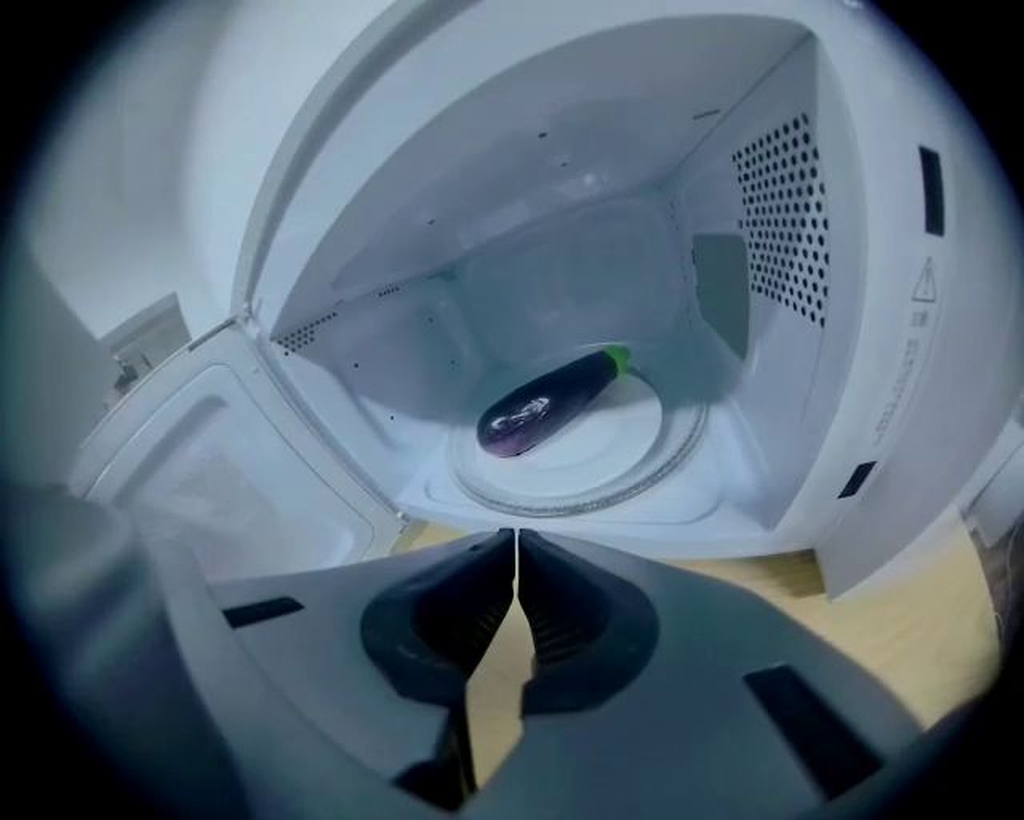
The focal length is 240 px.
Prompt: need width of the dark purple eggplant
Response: That'd be about 4.1 cm.

